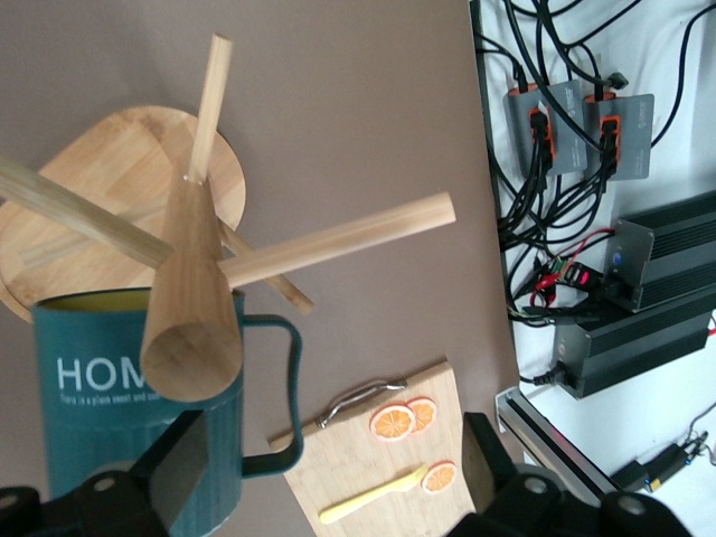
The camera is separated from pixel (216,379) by 0.11 metres.
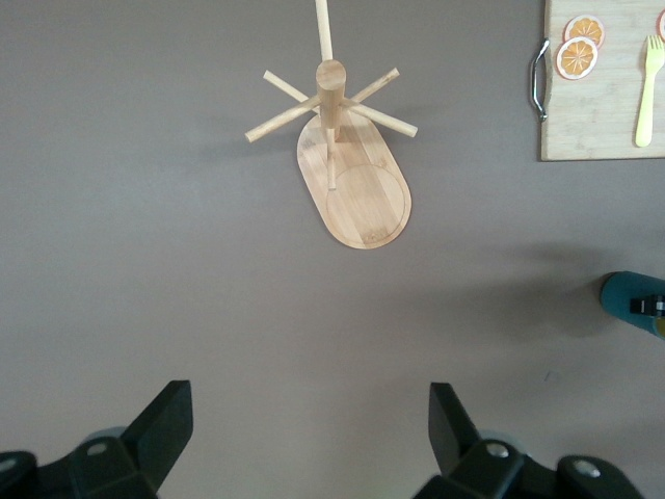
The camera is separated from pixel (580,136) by 0.60 metres.
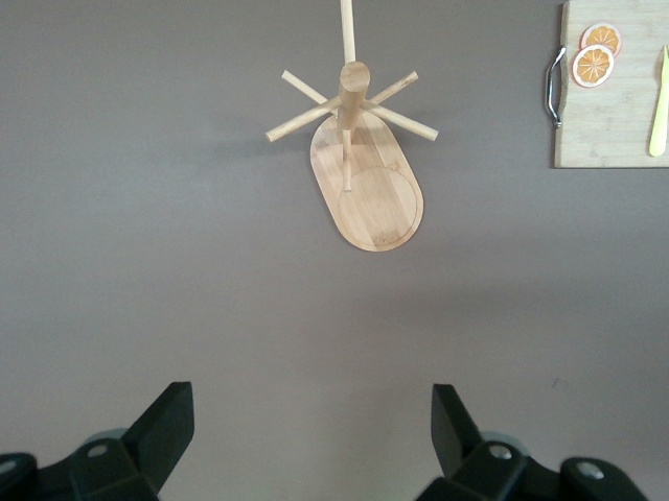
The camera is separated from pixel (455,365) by 0.66 metres.
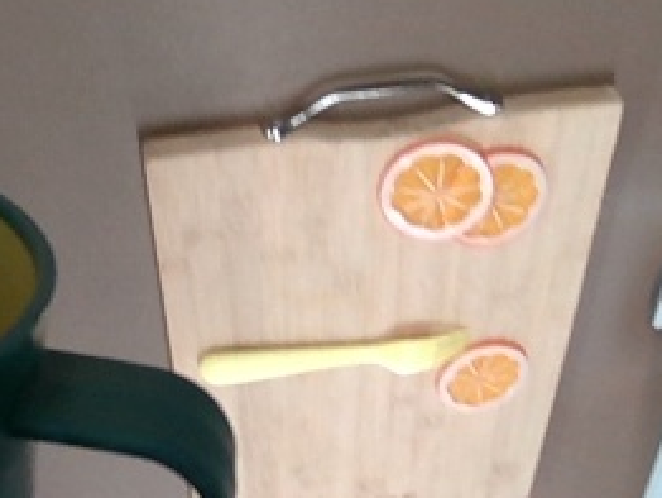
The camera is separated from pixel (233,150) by 0.47 metres.
